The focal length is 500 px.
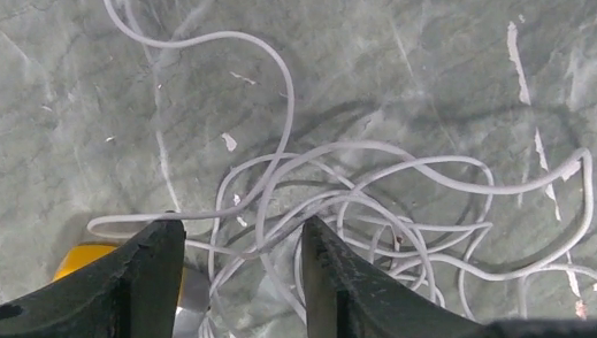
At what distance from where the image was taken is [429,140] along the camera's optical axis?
7.10 inches

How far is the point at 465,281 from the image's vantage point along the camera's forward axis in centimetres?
20.6

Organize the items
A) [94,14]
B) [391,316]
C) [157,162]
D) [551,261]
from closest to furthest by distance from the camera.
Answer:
[391,316]
[94,14]
[157,162]
[551,261]

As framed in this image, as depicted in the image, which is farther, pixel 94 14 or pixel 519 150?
pixel 519 150

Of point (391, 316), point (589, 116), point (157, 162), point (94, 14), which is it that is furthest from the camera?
point (589, 116)

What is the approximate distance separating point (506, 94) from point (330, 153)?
0.065 meters

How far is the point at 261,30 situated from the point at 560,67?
105mm

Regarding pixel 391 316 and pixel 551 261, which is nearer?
pixel 391 316

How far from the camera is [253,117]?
0.546 ft

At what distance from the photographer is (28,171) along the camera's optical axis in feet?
0.527

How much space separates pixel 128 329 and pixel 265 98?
9.2 cm

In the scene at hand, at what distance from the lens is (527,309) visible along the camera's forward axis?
218 mm

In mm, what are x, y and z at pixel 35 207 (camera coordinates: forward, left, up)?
(165, 91, -13)

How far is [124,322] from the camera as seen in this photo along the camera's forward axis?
0.091 m

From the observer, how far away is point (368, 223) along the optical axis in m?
0.189

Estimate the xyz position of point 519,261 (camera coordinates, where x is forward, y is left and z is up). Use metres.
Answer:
(0.208, -0.089, -0.037)

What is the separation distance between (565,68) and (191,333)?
15.9 centimetres

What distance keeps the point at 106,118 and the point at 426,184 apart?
0.378ft

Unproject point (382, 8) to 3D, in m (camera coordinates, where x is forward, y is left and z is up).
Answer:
(0.160, -0.026, 0.051)

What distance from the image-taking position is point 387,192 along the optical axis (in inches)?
7.29

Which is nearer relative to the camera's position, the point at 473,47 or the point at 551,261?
the point at 473,47

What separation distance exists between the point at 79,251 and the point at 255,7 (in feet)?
0.335

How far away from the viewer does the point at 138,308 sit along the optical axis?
10.1cm
